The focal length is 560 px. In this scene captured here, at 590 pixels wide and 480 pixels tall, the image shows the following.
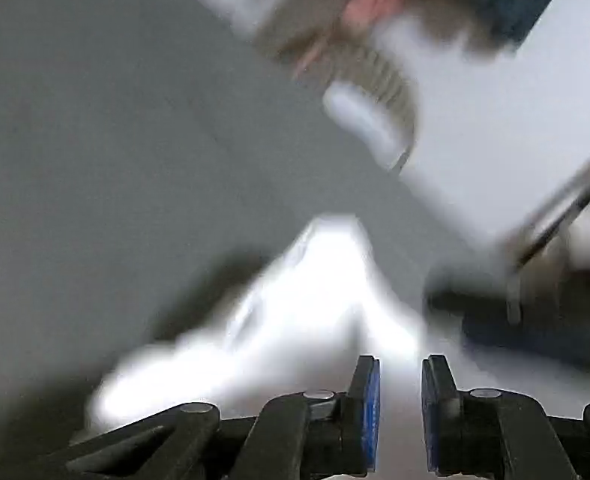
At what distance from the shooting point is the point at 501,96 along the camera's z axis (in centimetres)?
149.2

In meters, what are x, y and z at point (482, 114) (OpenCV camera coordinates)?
(0.532, -0.366, 1.534)

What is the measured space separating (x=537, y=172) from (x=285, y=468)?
1629 mm

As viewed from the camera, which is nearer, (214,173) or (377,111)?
(214,173)

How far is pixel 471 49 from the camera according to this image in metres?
1.482

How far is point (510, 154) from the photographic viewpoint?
1.541 metres

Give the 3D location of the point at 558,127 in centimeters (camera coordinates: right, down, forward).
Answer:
(74.1, -32.5, 146.0)

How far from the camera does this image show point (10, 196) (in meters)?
0.197

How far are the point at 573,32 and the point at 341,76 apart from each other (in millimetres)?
688

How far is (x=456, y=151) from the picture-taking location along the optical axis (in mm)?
1600

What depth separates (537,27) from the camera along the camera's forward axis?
54.42 inches

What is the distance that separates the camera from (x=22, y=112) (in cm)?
22.2

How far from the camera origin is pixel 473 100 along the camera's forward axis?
5.018 feet

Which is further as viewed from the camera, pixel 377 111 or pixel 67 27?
pixel 377 111

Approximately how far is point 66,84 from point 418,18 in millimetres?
1444

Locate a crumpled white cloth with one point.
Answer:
(283, 329)

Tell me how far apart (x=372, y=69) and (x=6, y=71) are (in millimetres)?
1469
